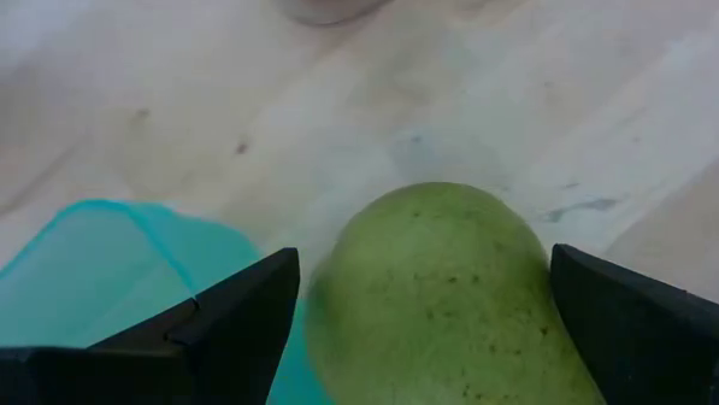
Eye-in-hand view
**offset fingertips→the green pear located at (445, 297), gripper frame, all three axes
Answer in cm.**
0.4 cm to the right, 0.2 cm down, 1.5 cm back

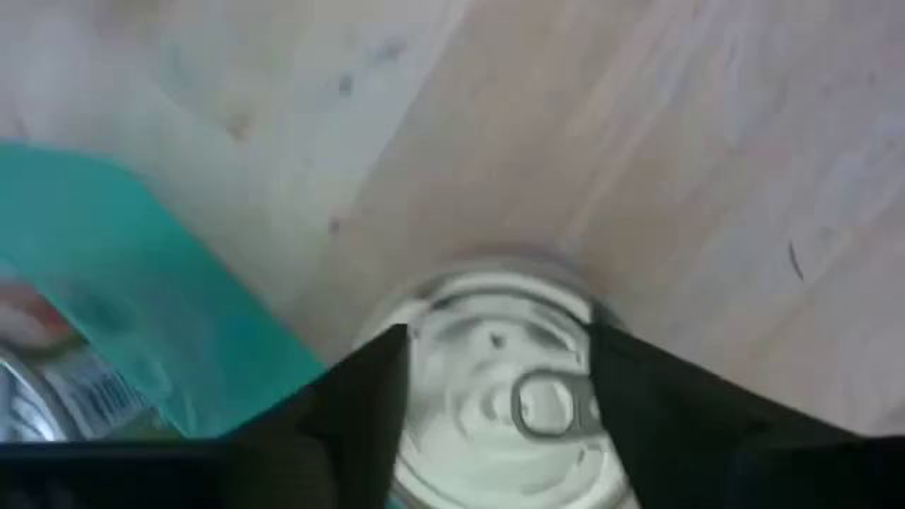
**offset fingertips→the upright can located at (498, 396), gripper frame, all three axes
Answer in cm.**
0.7 cm to the right, 5.9 cm down, 5.7 cm forward

